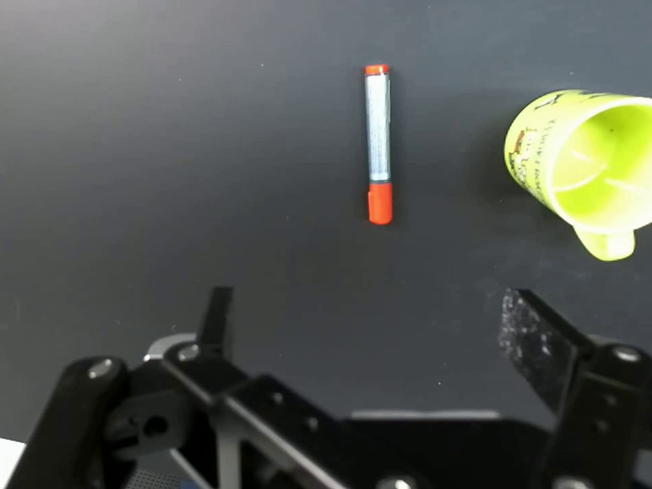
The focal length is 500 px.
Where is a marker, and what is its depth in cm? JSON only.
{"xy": [375, 70], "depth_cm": 38.2}
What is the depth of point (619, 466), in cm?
7.4
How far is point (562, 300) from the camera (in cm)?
44.7
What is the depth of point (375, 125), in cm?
39.5
